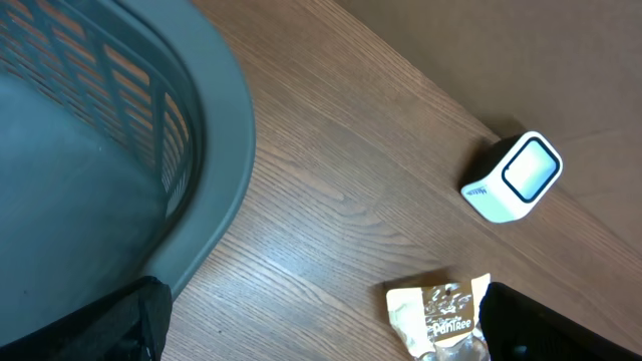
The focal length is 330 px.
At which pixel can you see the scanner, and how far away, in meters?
(512, 178), 0.477 meters

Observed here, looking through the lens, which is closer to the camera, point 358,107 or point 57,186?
point 57,186

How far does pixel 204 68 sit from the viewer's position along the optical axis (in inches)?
5.24

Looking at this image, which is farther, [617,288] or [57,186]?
[617,288]

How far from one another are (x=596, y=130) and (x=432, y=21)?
292mm

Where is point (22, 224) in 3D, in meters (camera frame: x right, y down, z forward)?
(-0.279, 0.040, 0.299)

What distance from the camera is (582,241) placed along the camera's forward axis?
61.1 centimetres

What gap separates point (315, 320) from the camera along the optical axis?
41.2 centimetres

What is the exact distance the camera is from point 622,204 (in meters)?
0.570

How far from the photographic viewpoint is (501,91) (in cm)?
51.5

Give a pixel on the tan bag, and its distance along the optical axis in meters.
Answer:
[436, 311], 0.420 meters

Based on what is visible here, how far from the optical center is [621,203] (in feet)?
1.868

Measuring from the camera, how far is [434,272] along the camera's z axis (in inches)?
19.12

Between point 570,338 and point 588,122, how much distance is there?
54.9cm

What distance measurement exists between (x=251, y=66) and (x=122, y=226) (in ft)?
0.827

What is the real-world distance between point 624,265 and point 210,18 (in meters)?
0.871

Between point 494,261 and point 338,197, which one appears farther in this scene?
point 494,261

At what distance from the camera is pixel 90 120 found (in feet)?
0.990

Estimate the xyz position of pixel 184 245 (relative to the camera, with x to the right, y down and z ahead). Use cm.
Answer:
(-5.1, 2.3, 11.9)
